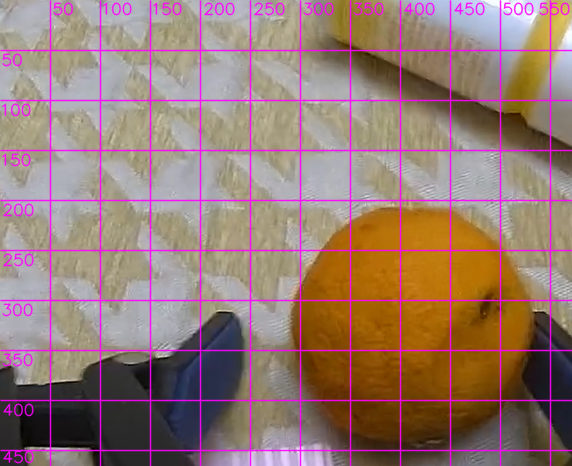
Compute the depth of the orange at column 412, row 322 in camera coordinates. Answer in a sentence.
In camera coordinates, the orange at column 412, row 322 has a depth of 4.8 inches.
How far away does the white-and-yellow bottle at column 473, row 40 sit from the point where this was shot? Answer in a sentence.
The camera sees the white-and-yellow bottle at column 473, row 40 at a depth of 7.3 inches.
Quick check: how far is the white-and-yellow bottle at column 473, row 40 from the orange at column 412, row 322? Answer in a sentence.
Between the white-and-yellow bottle at column 473, row 40 and the orange at column 412, row 322, the distance is 4.1 inches.
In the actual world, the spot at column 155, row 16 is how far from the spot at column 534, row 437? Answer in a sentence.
distance from the spot at column 155, row 16 to the spot at column 534, row 437 is roughly 8.1 inches
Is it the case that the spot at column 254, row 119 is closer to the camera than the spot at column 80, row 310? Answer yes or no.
no
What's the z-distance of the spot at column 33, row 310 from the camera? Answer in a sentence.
The distance from the camera to the spot at column 33, row 310 is 7.1 inches.
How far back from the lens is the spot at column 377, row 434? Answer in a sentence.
The spot at column 377, row 434 has a depth from the camera of 5.3 inches.
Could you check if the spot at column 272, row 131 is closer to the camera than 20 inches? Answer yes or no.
yes
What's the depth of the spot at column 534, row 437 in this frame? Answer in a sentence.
The image puts the spot at column 534, row 437 at a depth of 6.1 inches.
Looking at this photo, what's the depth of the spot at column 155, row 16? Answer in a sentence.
The z-distance from the camera to the spot at column 155, row 16 is 9.7 inches.
